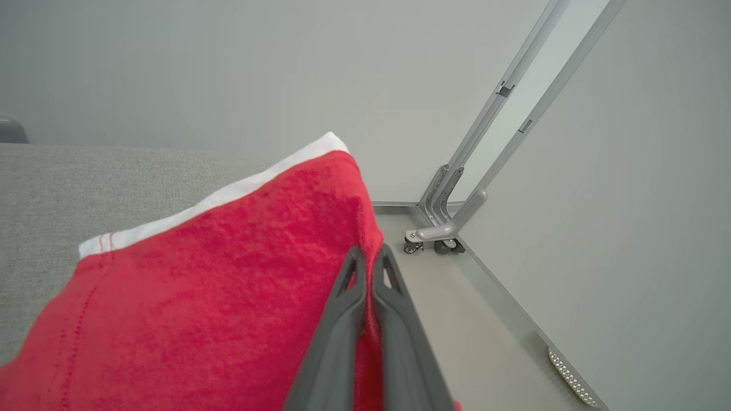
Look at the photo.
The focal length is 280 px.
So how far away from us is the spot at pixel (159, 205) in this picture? Seen from the camera, the spot at pixel (159, 205) lies at a depth of 21.5 cm.
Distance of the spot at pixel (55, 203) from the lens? The spot at pixel (55, 203) lies at roughly 18.3 cm from the camera.
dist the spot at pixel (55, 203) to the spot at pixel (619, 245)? Going straight from the spot at pixel (55, 203) to the spot at pixel (619, 245) covers 70.9 cm.
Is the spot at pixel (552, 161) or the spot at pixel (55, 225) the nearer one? Between the spot at pixel (552, 161) and the spot at pixel (55, 225), the lens is nearest to the spot at pixel (55, 225).
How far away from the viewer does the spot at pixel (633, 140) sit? The spot at pixel (633, 140) sits 43.9 cm from the camera.
